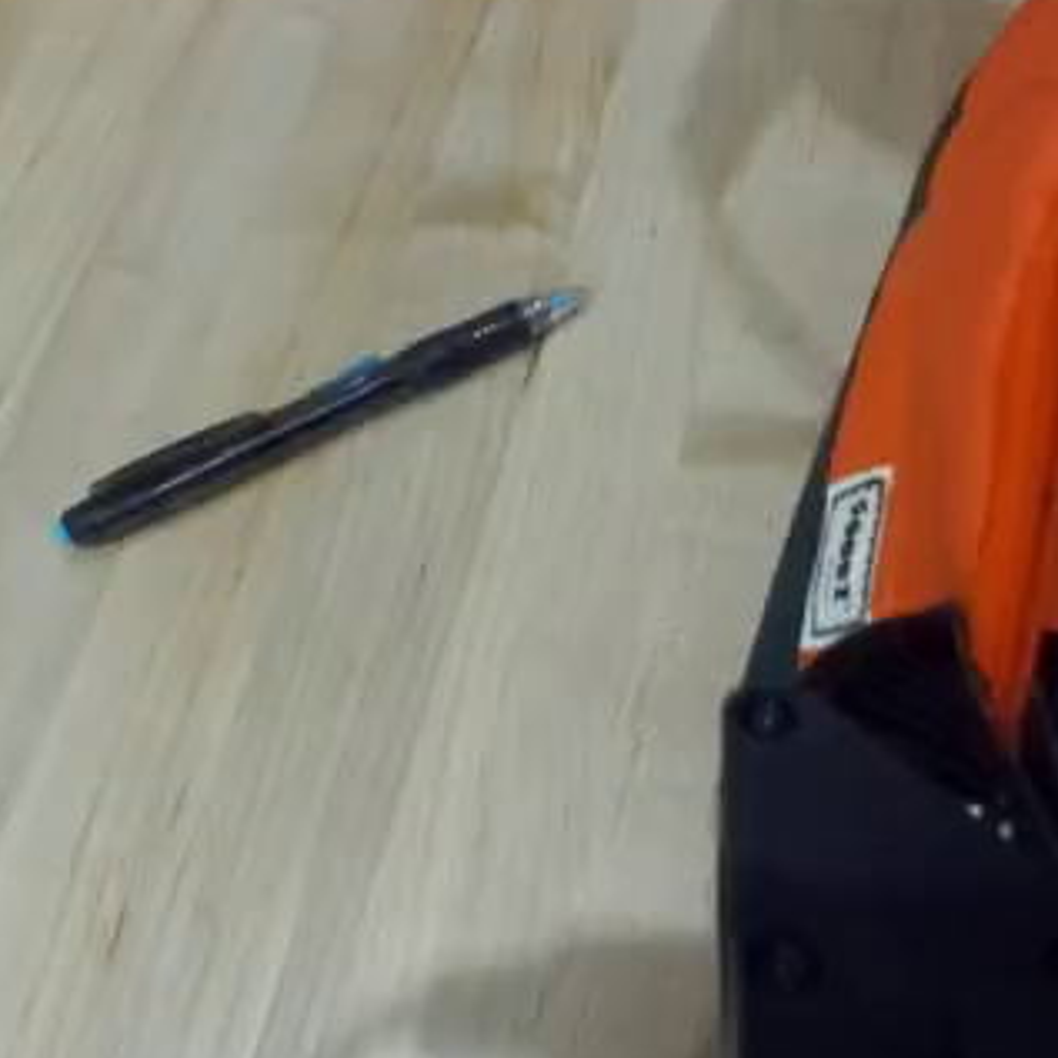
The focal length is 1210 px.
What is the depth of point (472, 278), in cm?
33.5
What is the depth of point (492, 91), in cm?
36.3
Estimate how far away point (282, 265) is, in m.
0.342
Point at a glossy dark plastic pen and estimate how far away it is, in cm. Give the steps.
Position in the image: (248, 445)
Edges: (60, 528), (586, 297)
Size in the image = √((586 - 60)² + (528 - 297)²) = 574 px
Physical size ≈ 14.6 cm
Distance = focal length · physical size / size in the image = 1210 · 14.6 / 574 = 30.8 cm
